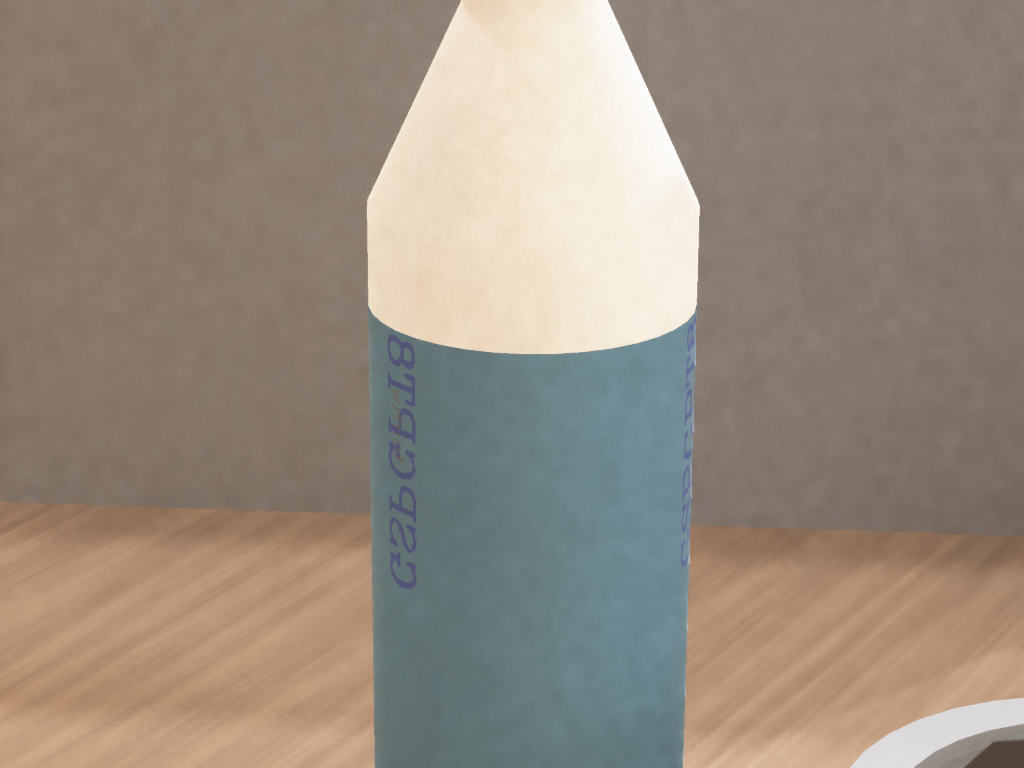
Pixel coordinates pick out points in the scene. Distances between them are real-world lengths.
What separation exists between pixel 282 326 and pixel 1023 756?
1.414 feet

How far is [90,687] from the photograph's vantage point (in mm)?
587

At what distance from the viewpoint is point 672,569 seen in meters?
0.490

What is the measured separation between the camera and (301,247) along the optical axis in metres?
0.658

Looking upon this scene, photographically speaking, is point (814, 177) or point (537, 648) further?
point (814, 177)

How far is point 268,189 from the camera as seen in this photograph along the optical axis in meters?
0.653

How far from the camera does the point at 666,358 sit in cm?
47.2

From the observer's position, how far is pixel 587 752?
48.8cm

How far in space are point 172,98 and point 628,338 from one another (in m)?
0.220

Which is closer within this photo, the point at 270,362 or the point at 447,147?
the point at 447,147

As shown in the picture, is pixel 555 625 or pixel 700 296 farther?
pixel 700 296

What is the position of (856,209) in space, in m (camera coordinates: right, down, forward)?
(0.084, -0.043, 0.644)

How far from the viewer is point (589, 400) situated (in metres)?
0.464

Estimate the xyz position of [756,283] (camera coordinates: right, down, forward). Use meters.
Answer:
(0.061, -0.025, 0.652)

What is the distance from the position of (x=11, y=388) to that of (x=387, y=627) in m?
0.215

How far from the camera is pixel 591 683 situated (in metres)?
0.483

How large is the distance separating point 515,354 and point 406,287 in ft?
0.077

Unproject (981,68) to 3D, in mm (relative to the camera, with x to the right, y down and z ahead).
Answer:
(112, -76, 630)

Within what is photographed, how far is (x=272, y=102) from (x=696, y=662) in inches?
6.81

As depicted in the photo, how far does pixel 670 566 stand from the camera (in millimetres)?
489

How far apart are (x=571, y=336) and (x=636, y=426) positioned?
0.075 ft
